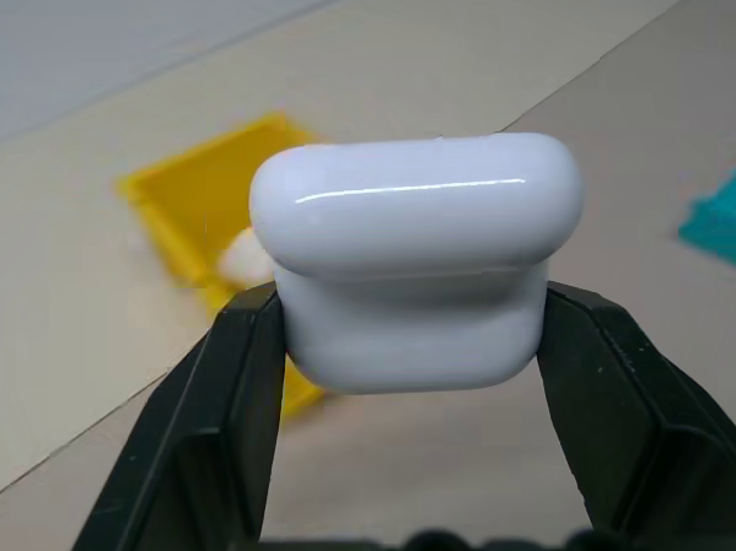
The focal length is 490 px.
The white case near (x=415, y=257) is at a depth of 2.8 in.
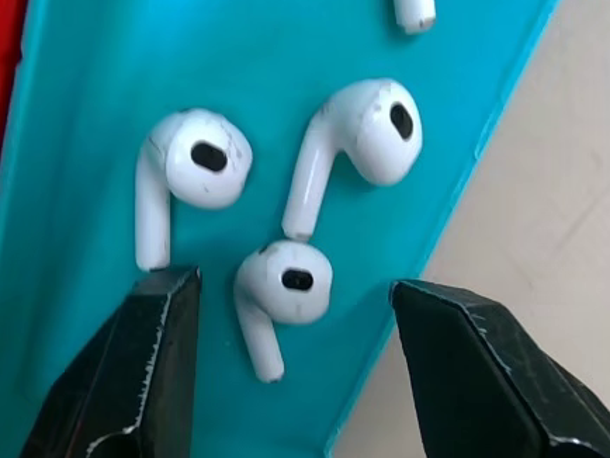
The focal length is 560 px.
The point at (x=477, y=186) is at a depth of 4.2 in.
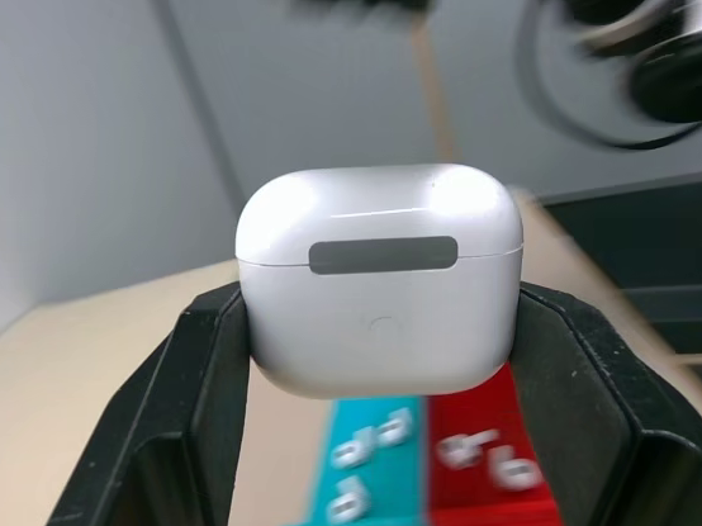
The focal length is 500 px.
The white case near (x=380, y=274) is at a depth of 3.4 in.
